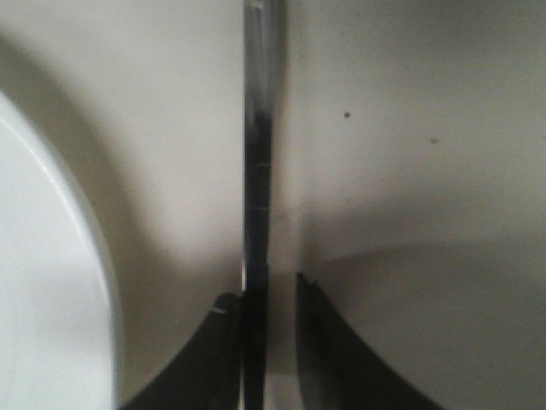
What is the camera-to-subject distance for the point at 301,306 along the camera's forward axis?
0.363ft

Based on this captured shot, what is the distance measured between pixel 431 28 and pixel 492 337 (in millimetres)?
77

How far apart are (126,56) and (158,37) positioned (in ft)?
0.033

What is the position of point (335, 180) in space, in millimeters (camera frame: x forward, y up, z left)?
(122, 6, -16)

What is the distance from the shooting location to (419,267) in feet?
0.398

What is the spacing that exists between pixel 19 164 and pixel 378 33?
3.86 inches

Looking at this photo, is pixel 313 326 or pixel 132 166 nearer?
pixel 313 326

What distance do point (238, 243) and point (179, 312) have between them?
0.084 feet

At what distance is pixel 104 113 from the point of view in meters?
0.128

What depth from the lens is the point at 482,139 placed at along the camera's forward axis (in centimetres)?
11.6

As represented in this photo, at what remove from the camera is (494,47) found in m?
0.114

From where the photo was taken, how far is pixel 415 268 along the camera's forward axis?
0.398 feet

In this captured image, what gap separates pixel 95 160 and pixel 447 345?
104 mm

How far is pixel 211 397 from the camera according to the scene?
7.2 centimetres

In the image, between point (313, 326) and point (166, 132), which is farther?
point (166, 132)

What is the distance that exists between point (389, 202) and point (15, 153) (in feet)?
0.321

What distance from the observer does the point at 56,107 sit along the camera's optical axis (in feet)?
0.425

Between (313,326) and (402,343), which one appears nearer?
(313,326)

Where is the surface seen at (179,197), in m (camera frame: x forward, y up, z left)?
(0.128, 0.002, 0.025)

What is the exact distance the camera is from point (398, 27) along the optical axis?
116mm

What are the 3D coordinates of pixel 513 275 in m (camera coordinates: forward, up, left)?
(0.118, -0.017, -0.058)
